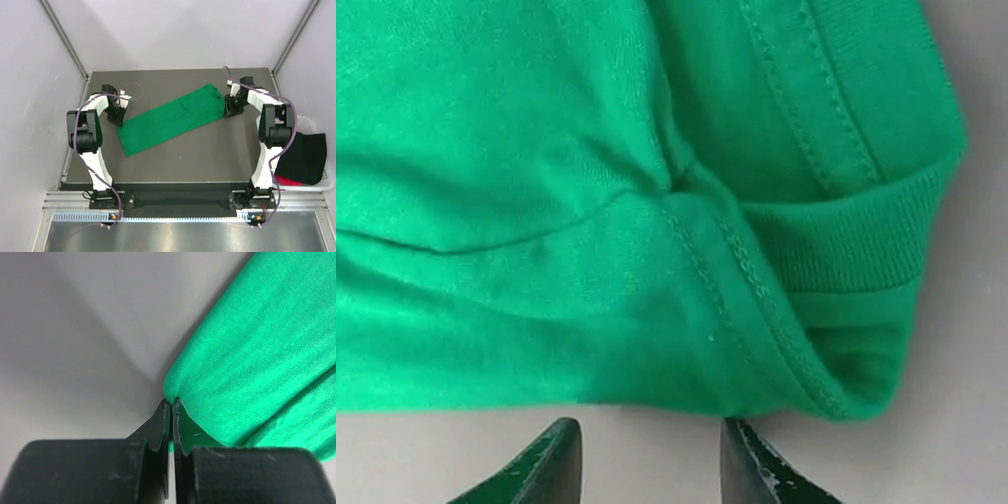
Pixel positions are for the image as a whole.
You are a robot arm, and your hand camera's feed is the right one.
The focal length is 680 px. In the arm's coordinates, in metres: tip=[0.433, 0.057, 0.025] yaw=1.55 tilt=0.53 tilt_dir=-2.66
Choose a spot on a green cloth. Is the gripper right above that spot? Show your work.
Green cloth: at (459, 179)
Going straight down, the gripper lands at: (659, 415)
Error right in the picture ≈ -0.044 m
Error up in the picture ≈ 0.051 m
Picture right, in the arm's axes = (cos(yaw), sin(yaw)) = (cos(1.55), sin(1.55)) = (0.021, 1.000)
Picture up, in the arm's axes = (-sin(yaw), cos(yaw)) = (-1.000, 0.021)
Move = error right · picture right + error up · picture up = -0.044 · (0.021, 1.000) + 0.051 · (-1.000, 0.021) = (-0.052, -0.043) m
Goal = tip + move = (0.433, 0.057) + (-0.052, -0.043) = (0.381, 0.014) m
Distance to move = √((-0.052)² + (-0.043)²) = 0.067 m
Lined up (within 0.02 m)? 0.067 ≥ 0.02, so no
